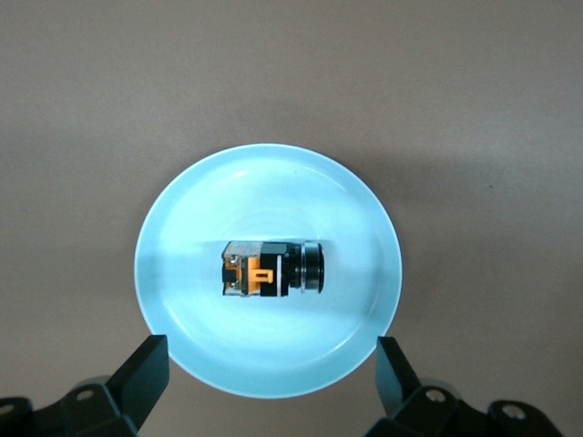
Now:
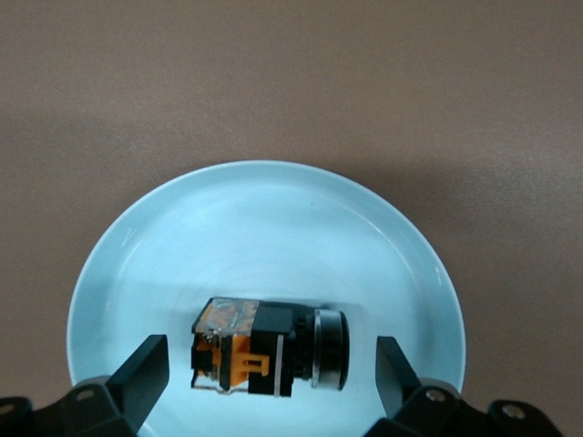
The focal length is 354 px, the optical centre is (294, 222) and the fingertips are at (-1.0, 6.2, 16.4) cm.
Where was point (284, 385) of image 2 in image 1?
[283, 288]
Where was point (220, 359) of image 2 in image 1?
[241, 274]
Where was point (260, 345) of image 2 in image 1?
[266, 263]
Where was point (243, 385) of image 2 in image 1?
[257, 291]
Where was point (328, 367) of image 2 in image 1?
[311, 277]
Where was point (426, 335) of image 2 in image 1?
[378, 258]
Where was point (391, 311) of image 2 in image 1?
[354, 246]
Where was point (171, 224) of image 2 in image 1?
[200, 191]
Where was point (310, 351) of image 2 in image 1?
[299, 269]
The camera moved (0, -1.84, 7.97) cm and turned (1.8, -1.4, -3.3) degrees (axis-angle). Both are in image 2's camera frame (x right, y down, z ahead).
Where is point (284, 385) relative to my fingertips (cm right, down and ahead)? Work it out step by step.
In image 1: (283, 288)
Lens distortion: small
Without the rotation = (283, 288) rotated by (-1.8, 1.4, 3.3) degrees = (287, 299)
Parallax in y = 299 - 385 = -86 px
Pixels from centre = 299 - 222 = 77 px
Depth = (focal length × move down - pixels from centre × move ahead) / parallax = (354 × (-1.84) - 77 × 7.97) / (-86) = (-651.36 - 613.69) / (-86) = -1265.05 / (-86) = 14.7 cm
Right of the camera = (x - centre x) × depth / focal length = (284 - 294) × 14.7 / 354 = -0.4 cm
Down from the camera = (y - centre y) × depth / focal length = (385 - 222) × 14.7 / 354 = 6.8 cm
Offset = (right, down, depth) - fingertips = (-0.4, 6.8, 14.7) - (-1.0, 6.2, 16.4) = (0.6, 0.6, -1.7) cm
Between the fingers? yes
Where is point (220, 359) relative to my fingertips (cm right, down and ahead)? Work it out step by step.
In image 1: (241, 274)
Lens distortion: small
Without the rotation = (241, 274) rotated by (-1.8, 1.4, 3.3) degrees = (246, 282)
Parallax in y = 282 - 359 = -77 px
Pixels from centre = 282 - 222 = 60 px
Depth = (focal length × move down - pixels from centre × move ahead) / parallax = (354 × (-1.84) - 60 × 7.97) / (-77) = (-651.36 - 478.2) / (-77) = -1129.56 / (-77) = 14.7 cm
Right of the camera = (x - centre x) × depth / focal length = (220 - 294) × 14.7 / 354 = -3.1 cm
Down from the camera = (y - centre y) × depth / focal length = (359 - 222) × 14.7 / 354 = 5.7 cm
Offset = (right, down, depth) - fingertips = (-3.1, 5.7, 14.7) - (-1.0, 6.2, 16.4) = (-2.1, -0.5, -1.7) cm
Between the fingers? maybe
